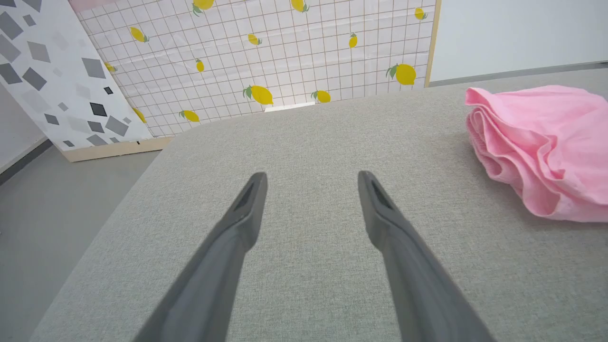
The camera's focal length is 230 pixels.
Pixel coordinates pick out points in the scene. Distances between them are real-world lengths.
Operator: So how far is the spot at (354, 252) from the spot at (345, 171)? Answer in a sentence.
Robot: It's about 106 mm.
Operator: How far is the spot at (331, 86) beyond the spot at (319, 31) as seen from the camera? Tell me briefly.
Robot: Roughly 128 mm.
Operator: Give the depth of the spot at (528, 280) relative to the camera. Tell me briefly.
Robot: 177 mm.
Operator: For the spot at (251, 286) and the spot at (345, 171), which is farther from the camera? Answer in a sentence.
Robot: The spot at (345, 171) lies farther out.
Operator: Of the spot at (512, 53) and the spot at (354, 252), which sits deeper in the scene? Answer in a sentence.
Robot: My answer is the spot at (512, 53).
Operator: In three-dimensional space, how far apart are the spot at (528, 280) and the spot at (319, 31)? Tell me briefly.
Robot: About 869 mm apart.
